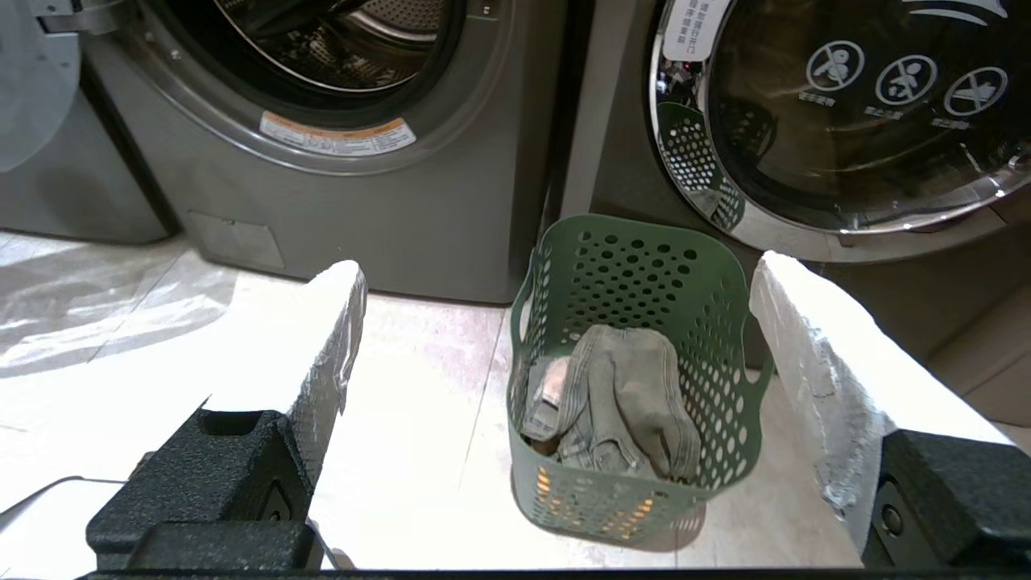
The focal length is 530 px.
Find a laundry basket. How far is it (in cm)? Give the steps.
Location: (624, 275)
Endpoints: (610, 541), (660, 227)
Size in the image = √((660 - 610)² + (541 - 227)²) = 318 px
Real size ≈ 45.7 cm
Depth = focal length × real size / size in the image = 530 × 45.7 / 318 = 76.2 cm
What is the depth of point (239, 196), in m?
0.89
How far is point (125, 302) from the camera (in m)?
1.00
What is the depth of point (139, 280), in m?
1.03
